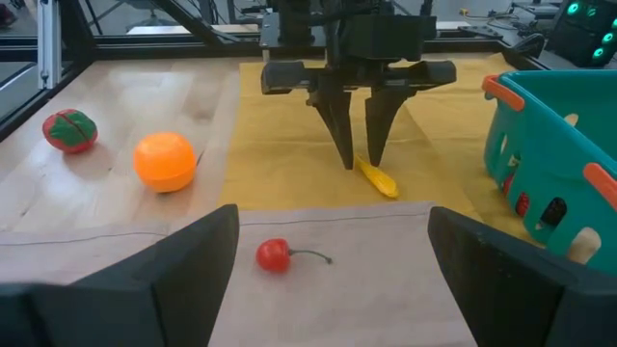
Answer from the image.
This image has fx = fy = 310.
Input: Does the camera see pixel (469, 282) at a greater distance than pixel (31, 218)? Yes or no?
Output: no
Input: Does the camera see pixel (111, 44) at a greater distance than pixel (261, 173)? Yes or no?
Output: yes
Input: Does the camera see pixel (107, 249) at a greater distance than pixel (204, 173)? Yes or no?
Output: no
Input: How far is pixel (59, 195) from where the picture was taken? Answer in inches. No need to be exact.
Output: about 11 inches
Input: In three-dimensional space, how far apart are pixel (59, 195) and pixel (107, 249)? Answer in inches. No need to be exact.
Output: about 4 inches
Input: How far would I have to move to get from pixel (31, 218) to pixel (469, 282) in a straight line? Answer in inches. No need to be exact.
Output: about 13 inches
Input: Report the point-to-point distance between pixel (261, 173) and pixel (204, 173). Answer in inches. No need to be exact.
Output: about 2 inches
